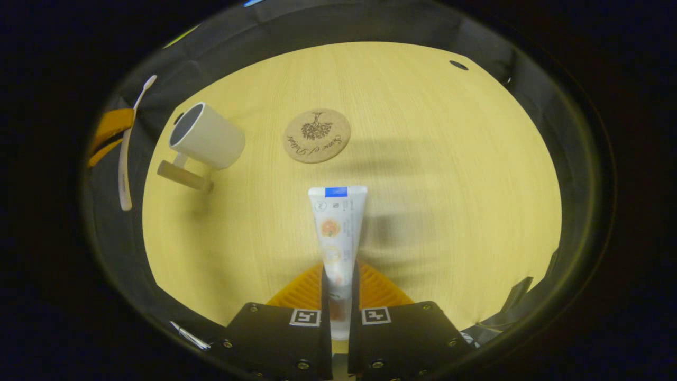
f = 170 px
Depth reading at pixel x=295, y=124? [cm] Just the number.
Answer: 23.2
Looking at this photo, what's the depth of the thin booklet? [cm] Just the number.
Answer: Not visible.
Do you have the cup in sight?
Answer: Yes.
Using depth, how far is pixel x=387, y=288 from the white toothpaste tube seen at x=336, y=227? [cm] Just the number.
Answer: 5.8
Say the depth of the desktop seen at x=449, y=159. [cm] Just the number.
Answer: 18.6
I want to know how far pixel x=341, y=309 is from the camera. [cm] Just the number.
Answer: 12.5
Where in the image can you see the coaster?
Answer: x=316, y=135
